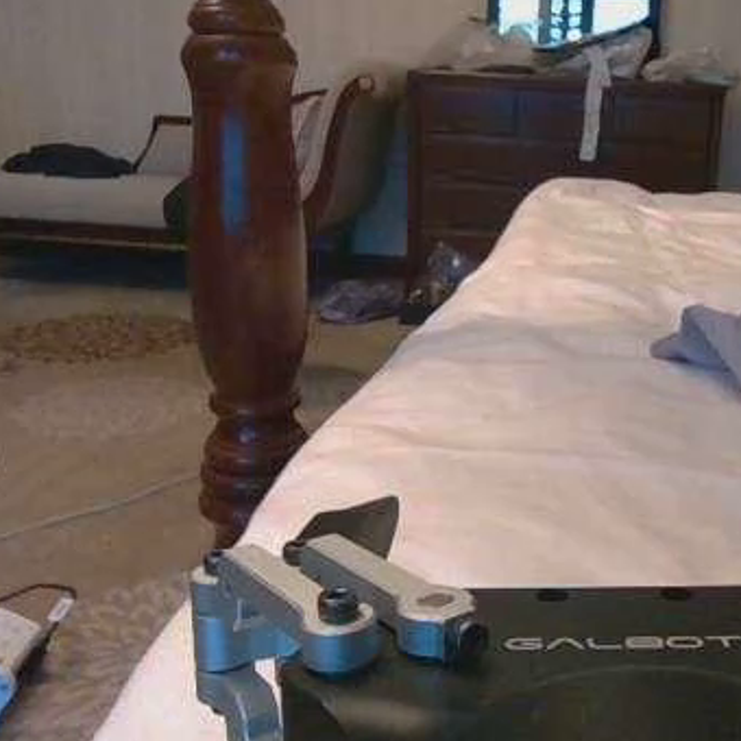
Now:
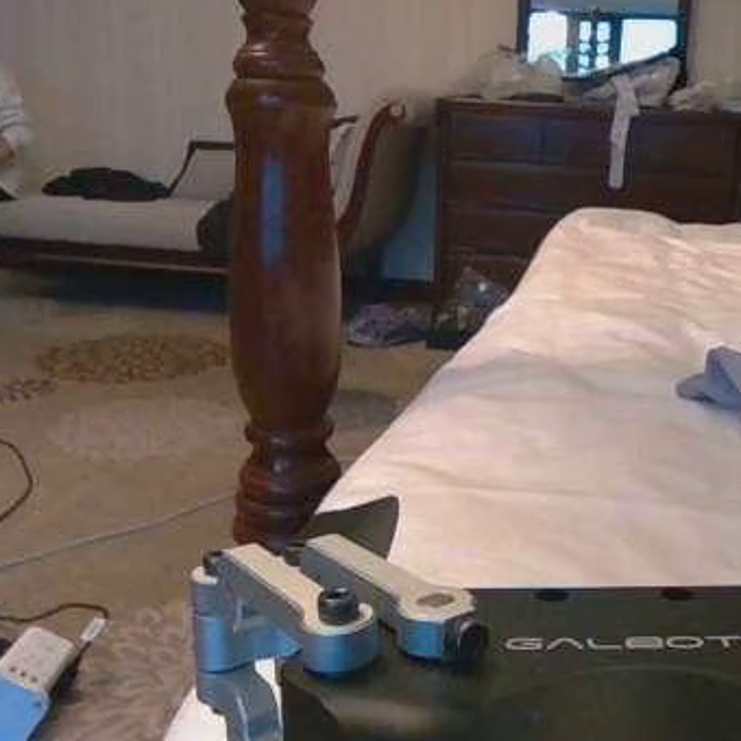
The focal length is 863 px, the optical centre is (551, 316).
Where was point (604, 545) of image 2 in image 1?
[577, 503]
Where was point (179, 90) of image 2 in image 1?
[142, 63]
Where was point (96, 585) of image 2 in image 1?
[64, 565]
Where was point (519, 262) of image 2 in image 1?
[493, 235]
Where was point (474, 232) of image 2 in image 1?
[446, 206]
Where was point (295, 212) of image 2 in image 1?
[256, 174]
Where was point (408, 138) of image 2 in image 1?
[378, 111]
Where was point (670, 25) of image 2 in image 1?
out of view
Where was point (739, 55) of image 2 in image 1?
[712, 26]
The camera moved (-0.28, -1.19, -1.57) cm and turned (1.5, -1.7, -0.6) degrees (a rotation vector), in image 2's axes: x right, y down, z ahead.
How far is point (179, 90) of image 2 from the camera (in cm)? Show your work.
Match in image 1: (142, 63)
Lens distortion: small
Without the rotation = (142, 63) rotated by (-1.5, 1.7, 0.6) degrees = (178, 87)
Disparity in y = 87 - 90 = -3 px, too small to triangulate
Depth by eye ≈ 375.6 cm
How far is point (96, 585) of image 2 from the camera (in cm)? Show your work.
Match in image 1: (64, 565)
Lens distortion: small
Without the rotation = (64, 565) rotated by (-1.5, 1.7, 0.6) degrees = (91, 580)
Disparity in x = 91 - 96 = -5 px, too small to triangulate
Depth by eye ≈ 146.0 cm
